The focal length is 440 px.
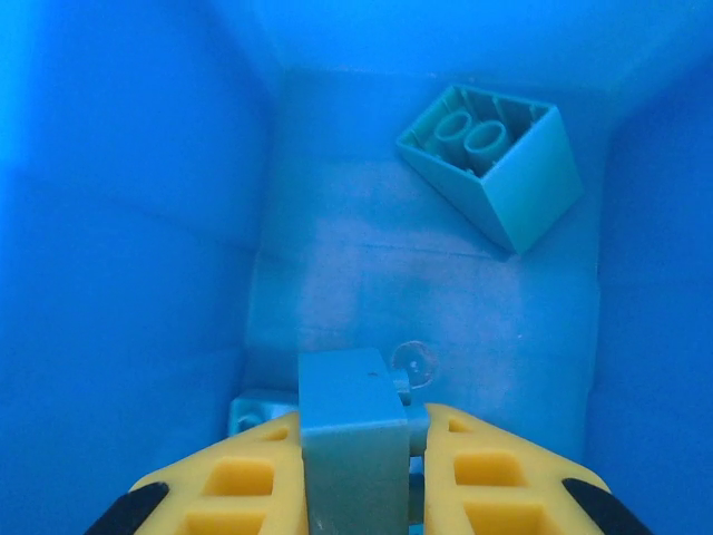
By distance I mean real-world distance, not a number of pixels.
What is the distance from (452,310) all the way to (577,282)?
0.150ft

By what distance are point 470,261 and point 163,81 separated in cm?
11.3

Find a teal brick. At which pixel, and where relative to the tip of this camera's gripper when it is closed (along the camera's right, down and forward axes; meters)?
(495, 161), offset (0.040, -0.068, 0.037)

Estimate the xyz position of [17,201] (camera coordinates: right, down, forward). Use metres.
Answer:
(-0.052, -0.010, 0.065)

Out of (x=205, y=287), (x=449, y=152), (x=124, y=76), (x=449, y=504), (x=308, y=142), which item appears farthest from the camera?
(x=308, y=142)

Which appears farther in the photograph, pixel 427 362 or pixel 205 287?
pixel 427 362

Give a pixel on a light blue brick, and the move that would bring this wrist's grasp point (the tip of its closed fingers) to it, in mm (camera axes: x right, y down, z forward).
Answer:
(350, 441), offset (-2, -8, -24)

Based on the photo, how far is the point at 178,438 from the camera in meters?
0.119

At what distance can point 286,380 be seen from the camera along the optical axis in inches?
6.33

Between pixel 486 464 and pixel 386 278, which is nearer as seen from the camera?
pixel 486 464

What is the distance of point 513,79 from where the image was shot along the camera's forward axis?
15.8cm

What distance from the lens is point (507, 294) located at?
15.7 cm

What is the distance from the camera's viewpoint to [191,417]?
124mm

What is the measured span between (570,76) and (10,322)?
0.173m

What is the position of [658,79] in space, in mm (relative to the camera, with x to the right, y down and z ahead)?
(94, -59, 134)

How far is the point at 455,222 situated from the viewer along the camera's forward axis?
0.527 feet

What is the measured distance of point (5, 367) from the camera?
0.066 m

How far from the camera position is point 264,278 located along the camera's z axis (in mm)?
163

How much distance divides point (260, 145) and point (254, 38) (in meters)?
0.033
